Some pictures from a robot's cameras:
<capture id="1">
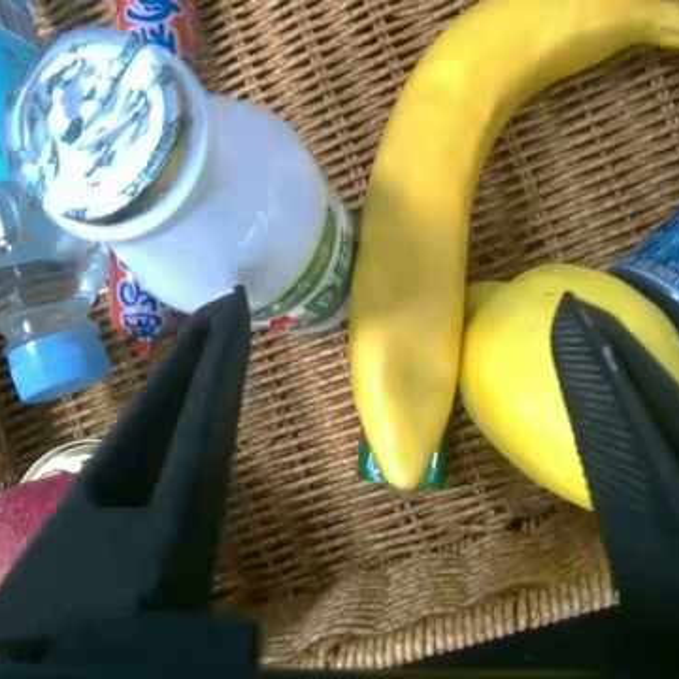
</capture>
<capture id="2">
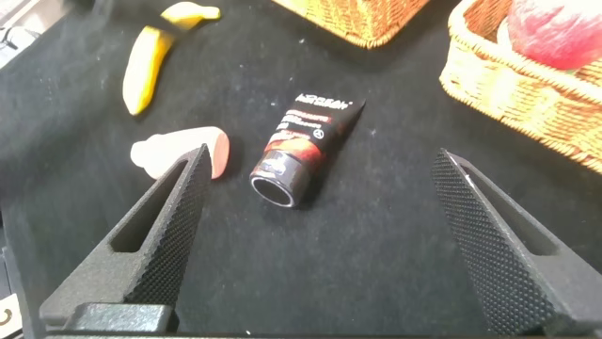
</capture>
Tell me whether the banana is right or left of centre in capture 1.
right
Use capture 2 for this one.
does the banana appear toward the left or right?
left
